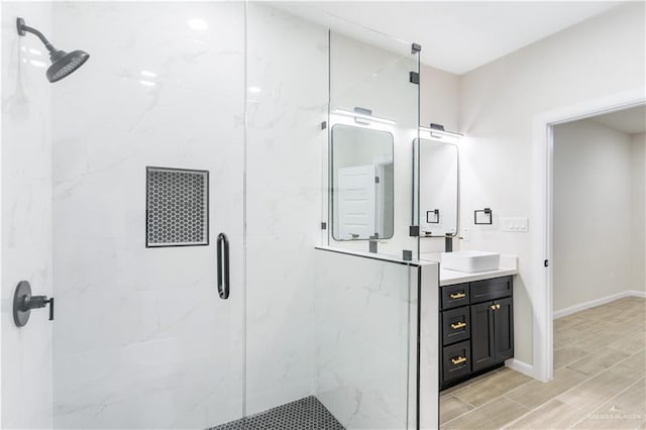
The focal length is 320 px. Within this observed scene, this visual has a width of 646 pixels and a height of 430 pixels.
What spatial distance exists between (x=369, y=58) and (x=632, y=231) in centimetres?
530

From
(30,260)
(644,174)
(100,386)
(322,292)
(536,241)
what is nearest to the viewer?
(30,260)

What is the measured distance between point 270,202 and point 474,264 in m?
1.66

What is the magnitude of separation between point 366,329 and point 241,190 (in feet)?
3.46

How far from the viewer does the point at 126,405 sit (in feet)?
5.25

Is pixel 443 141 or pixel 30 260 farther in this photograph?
pixel 443 141

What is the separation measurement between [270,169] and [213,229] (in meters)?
0.50

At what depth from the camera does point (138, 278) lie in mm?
1616

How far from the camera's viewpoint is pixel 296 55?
6.84 ft

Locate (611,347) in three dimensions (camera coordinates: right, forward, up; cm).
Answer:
(272, 299, -125)

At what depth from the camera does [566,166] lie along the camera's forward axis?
3980 millimetres

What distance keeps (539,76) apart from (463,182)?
103 cm

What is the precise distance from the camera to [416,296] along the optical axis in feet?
4.60

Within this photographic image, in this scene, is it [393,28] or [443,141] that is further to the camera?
[443,141]

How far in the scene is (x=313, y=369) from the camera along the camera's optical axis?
2086mm

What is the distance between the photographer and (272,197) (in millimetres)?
1977

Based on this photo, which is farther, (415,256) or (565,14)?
(565,14)

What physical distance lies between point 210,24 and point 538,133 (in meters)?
2.46

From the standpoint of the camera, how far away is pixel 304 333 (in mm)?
2066

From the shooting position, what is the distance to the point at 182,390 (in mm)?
1723

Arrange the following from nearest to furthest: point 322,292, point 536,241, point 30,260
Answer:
point 30,260 < point 322,292 < point 536,241

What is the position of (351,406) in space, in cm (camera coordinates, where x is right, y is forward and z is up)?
(16, 180, -108)

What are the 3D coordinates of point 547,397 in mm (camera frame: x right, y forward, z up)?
(1549, 2186, -1257)
